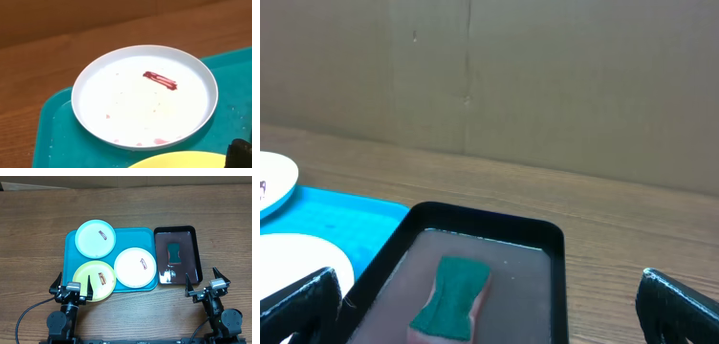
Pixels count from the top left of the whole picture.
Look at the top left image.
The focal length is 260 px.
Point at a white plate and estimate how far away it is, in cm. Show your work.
Location: (145, 95)
Edge pixels: (71, 101), (218, 93)
Apparent span = √((218 − 71)² + (101 − 93)²) = 147 px
Actual span ≈ 18.4 cm
Distance from the camera = focal length × actual span ÷ apparent span = 260 × 18.4 ÷ 147 = 32.5 cm
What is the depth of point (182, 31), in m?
0.512
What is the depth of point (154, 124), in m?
0.313
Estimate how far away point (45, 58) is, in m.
0.527
